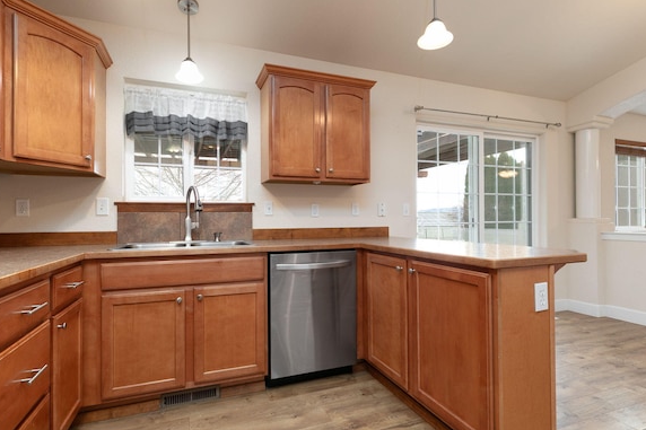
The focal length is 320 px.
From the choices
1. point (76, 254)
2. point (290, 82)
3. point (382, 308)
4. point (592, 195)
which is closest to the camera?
point (76, 254)

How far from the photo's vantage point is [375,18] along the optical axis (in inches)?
100

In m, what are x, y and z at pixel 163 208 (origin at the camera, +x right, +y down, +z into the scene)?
(-1.19, -0.05, 2.36)

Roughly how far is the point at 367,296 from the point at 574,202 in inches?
130

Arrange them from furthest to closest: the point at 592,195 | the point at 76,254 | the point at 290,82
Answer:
the point at 592,195 > the point at 290,82 > the point at 76,254

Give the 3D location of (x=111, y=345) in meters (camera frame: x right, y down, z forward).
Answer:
(-1.13, 0.70, 1.67)

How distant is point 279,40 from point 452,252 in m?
2.15

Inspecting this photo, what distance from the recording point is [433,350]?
162cm

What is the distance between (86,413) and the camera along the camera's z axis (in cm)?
167

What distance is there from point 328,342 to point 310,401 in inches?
14.3

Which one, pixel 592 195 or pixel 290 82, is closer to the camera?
pixel 290 82

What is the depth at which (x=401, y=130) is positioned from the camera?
126 inches

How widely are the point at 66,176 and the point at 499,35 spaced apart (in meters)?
3.59

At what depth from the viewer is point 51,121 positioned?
5.83 feet

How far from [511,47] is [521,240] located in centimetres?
210

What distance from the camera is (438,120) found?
3387 mm

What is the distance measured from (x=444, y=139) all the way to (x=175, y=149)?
2.65m

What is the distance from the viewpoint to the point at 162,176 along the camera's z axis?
8.20ft

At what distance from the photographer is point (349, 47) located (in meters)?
2.79

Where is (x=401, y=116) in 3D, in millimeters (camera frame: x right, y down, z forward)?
(756, -951, 3205)

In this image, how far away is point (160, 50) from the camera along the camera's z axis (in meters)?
2.43

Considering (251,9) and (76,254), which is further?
(251,9)
